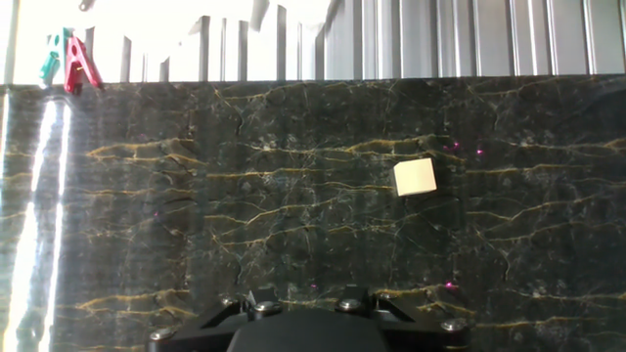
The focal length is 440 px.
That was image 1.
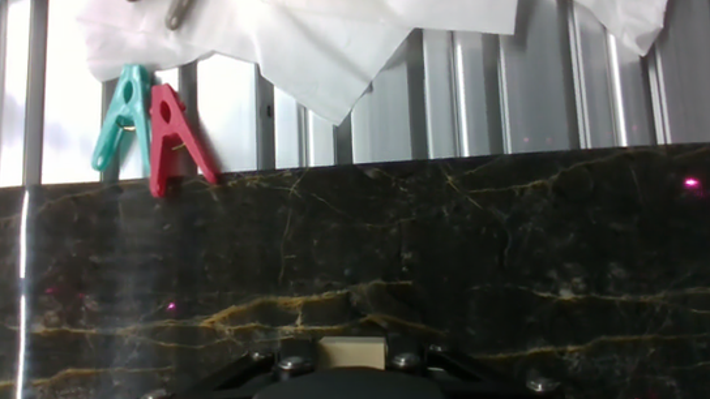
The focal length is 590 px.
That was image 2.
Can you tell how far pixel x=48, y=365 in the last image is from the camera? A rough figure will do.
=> About 29 cm.
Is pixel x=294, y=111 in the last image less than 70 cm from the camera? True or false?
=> true
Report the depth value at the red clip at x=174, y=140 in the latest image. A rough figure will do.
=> I'd estimate 30 cm.
